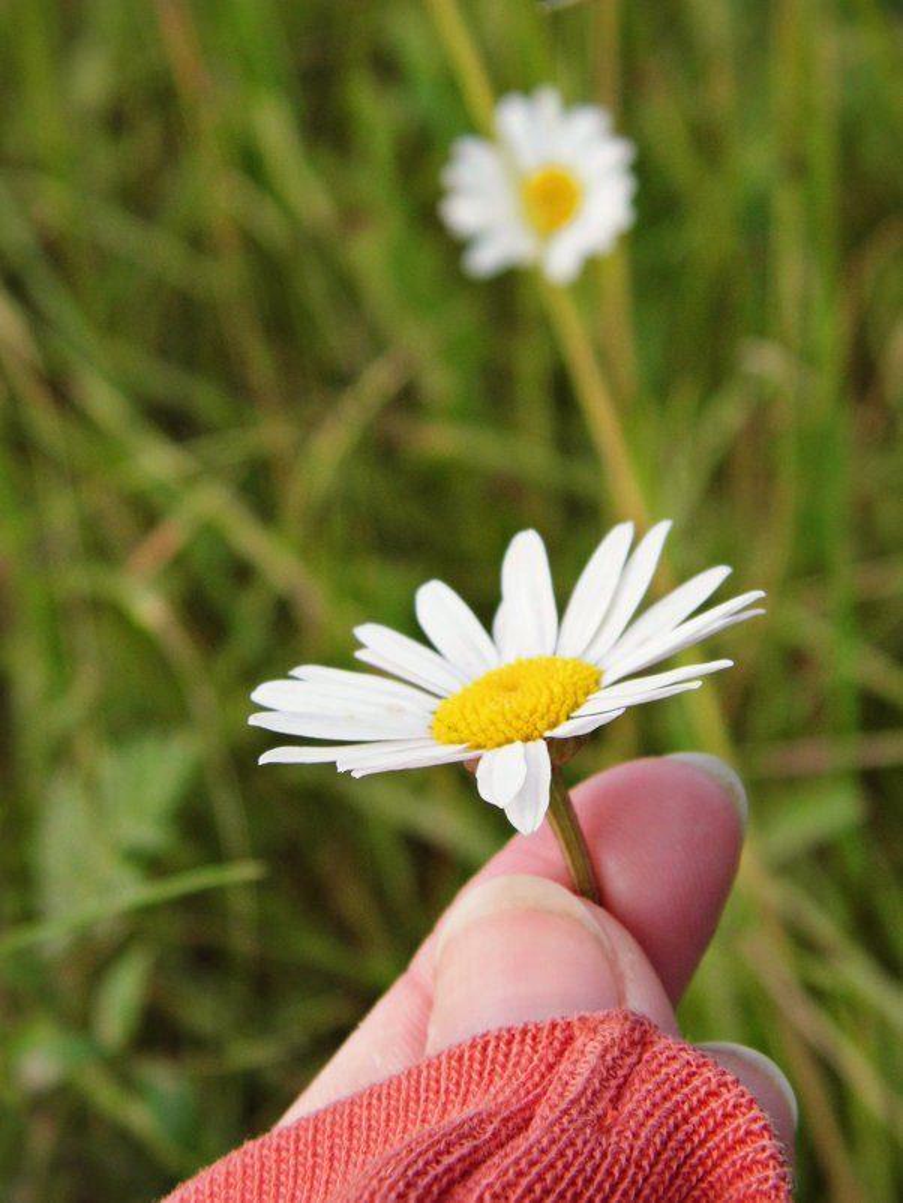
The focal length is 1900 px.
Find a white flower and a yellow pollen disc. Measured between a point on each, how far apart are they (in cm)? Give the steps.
White flower: pixel (506, 671), depth ≈ 17.6 cm
Yellow pollen disc: pixel (515, 702), depth ≈ 16.6 cm
Gap across the image ≈ 0.2 cm
Depth gap = 17.6 - 16.6 = 1.0 cm
Distance = √(gap across the image² + depth gap²) = √(0.2² + 1.0²) = 1.0 cm
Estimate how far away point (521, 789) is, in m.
0.153
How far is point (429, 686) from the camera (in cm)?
18.2
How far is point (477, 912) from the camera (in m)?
0.172
